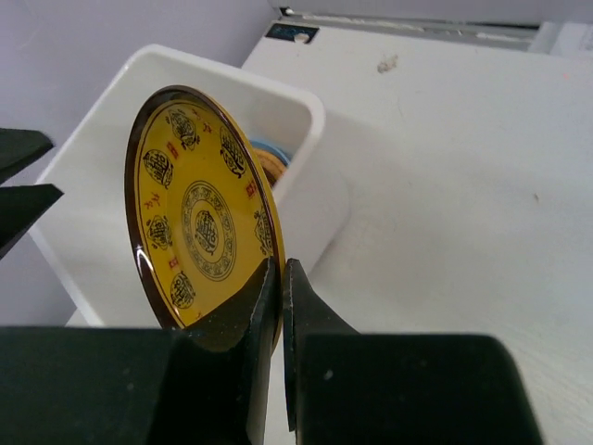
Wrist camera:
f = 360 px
closest to lens, the spot at (79, 127) or the spot at (23, 364): spot at (23, 364)
the spot at (132, 35) depth estimate (mm): 532
camera-to-spot at (241, 250) distance (mm): 175
